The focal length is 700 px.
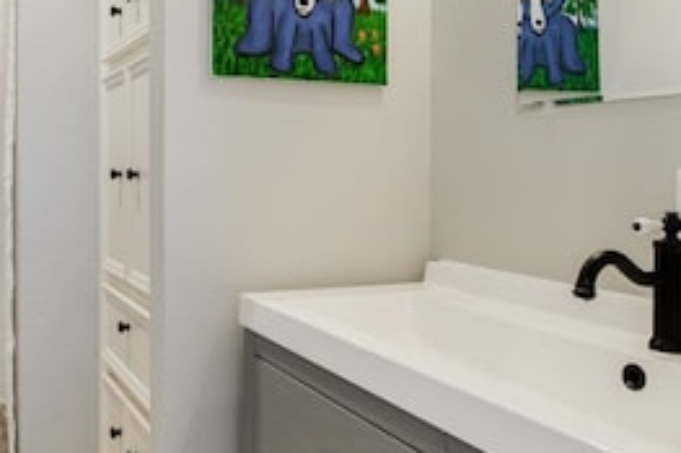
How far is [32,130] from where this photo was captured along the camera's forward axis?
209 cm

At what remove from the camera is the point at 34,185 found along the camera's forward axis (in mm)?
2111

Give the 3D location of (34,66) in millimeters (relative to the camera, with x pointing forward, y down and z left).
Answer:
(2070, -515, 984)

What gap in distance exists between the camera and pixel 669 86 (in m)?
1.29

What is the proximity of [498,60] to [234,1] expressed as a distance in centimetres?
58

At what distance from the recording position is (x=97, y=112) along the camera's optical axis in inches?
86.1

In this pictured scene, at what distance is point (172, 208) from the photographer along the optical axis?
1.46m

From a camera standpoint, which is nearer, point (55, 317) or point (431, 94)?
point (431, 94)

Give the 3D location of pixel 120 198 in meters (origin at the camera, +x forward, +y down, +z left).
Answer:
(1.98, -0.08, 0.65)

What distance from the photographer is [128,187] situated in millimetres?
1902

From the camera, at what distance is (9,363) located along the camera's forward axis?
2475 mm

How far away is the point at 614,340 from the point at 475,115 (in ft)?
1.89

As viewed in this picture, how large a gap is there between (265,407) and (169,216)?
44 centimetres

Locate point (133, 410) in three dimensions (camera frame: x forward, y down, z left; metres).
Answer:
(1.87, 0.49, 0.57)

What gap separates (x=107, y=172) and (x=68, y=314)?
0.49 meters

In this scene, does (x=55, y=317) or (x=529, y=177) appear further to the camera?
(x=55, y=317)

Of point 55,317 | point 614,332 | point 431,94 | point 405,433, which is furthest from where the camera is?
point 55,317

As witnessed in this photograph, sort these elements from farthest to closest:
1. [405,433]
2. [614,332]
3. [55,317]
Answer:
[55,317] > [614,332] > [405,433]

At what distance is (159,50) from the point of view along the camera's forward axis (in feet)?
4.76

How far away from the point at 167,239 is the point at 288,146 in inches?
13.8

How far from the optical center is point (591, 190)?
4.70ft

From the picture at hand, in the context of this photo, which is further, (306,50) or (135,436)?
(135,436)

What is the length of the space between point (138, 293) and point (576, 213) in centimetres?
103
